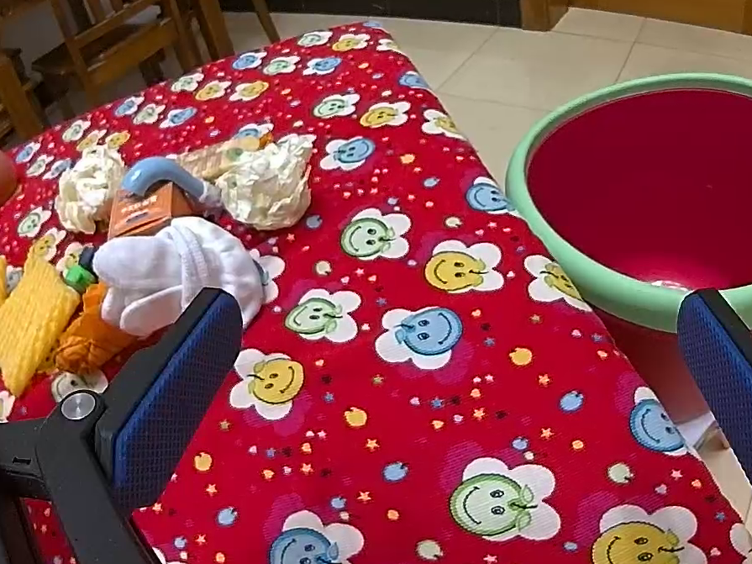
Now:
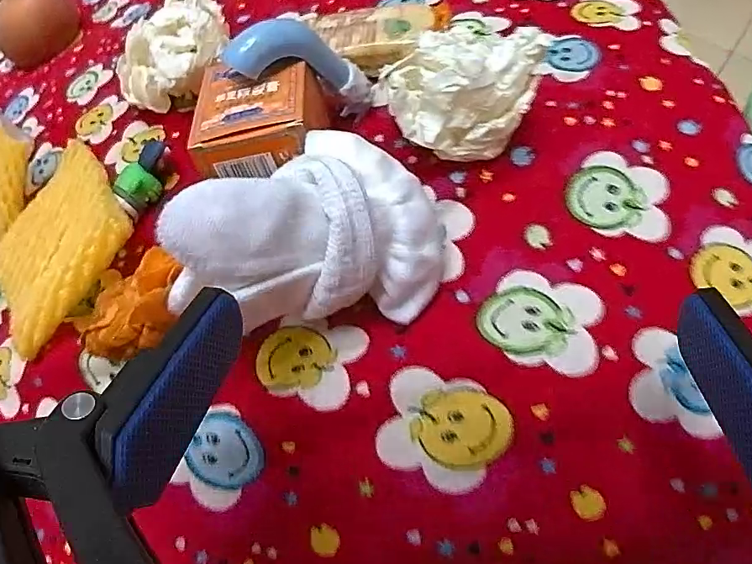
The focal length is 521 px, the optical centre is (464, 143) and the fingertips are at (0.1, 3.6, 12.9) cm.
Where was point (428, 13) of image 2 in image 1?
[257, 140]
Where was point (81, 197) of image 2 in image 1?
[43, 287]
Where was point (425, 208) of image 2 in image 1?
[242, 254]
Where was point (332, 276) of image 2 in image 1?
[187, 290]
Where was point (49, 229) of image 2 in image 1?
[23, 312]
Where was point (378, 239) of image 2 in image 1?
[212, 270]
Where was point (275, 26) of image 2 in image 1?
[153, 161]
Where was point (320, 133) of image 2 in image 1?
[178, 218]
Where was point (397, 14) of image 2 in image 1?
[235, 144]
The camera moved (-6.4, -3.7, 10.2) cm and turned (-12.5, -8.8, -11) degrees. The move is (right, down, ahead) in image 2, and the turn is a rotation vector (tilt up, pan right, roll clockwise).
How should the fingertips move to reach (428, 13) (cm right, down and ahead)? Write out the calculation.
Same point in image 1: (257, 140)
Lens distortion: too large to triangulate
Estimated depth ≈ 24.4 cm
Right of the camera = (x − centre x) × depth / focal length = (428 − 464) × 24.4 / 521 = -1.7 cm
Down from the camera = (y − centre y) × depth / focal length = (13 − 143) × 24.4 / 521 = -6.1 cm
From the fingertips = (right, down, depth) − fingertips = (-1.7, -6.1, 24.4) − (0.1, 3.6, 12.9) = (-1.8, -9.7, 11.5) cm
Between the fingers? no
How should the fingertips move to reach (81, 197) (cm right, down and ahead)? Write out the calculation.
Same point in image 1: (43, 287)
Lens distortion: too large to triangulate
Estimated depth ≈ 17.0 cm
Right of the camera ≈ -15.6 cm
Down from the camera ≈ 2.2 cm
From the fingertips = (right, down, depth) − fingertips = (-15.6, 2.2, 17.0) − (0.1, 3.6, 12.9) = (-15.7, -1.4, 4.1) cm
Between the fingers? no
